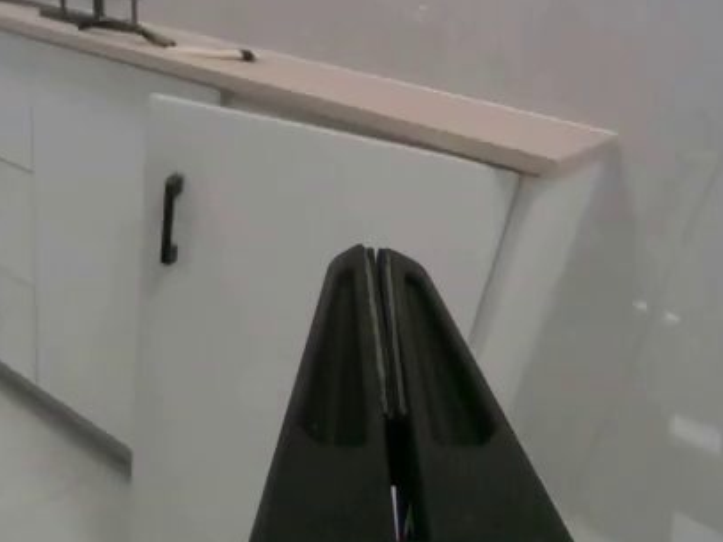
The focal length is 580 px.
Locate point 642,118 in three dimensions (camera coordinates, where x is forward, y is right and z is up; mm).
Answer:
(1045, 491, 268)

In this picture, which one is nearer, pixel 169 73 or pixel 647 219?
pixel 169 73

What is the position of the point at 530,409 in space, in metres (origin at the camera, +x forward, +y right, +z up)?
(1.277, 0.366, -0.302)

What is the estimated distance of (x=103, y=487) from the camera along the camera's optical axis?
3.638 ft

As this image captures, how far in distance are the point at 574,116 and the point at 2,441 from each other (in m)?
1.31

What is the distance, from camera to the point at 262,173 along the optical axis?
2.443 ft

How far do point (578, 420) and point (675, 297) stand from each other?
0.33 m

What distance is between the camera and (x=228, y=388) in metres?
0.85

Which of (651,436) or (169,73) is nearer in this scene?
(169,73)

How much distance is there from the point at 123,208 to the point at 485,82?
712 mm

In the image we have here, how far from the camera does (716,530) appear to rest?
1165 millimetres

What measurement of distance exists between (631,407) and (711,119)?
56.0 centimetres

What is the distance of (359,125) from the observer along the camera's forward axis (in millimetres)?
705

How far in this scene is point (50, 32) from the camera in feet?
2.83

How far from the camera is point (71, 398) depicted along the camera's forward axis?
104.3 cm

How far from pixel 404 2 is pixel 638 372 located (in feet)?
2.80

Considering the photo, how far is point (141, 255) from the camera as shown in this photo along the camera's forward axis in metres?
0.87

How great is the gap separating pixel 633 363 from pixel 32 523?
3.835 feet

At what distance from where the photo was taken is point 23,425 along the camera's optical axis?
122.7cm

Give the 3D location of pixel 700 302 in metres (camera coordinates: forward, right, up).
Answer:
(1.082, 0.616, -0.058)

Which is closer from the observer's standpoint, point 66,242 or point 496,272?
point 496,272
